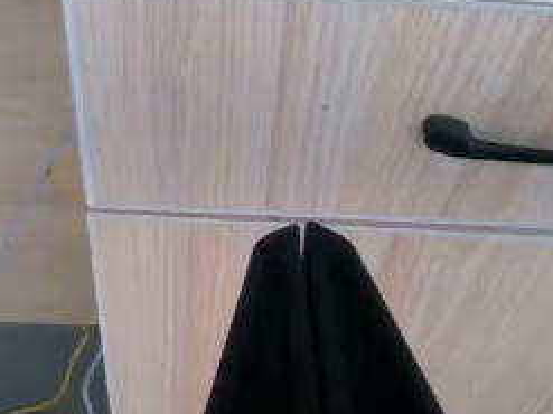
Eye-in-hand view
Measured from the camera, the drawers @ (274, 97) is 33.2 centimetres away.
Measured from the camera, the spot at pixel (325, 166) is 36.0 centimetres away.
For the spot at pixel (57, 83) versus the spot at pixel (39, 383), the deeper object is the spot at pixel (39, 383).
The spot at pixel (375, 101) is at a depth of 33.7 centimetres.
Between the spot at pixel (469, 83) and the spot at pixel (516, 412), the more distant from the lens is the spot at pixel (516, 412).
From the spot at pixel (236, 68) to the drawers @ (274, 97) it is 2.2 centimetres.
The distance from the spot at pixel (375, 101) to the spot at pixel (57, 83) is 62.0 centimetres.
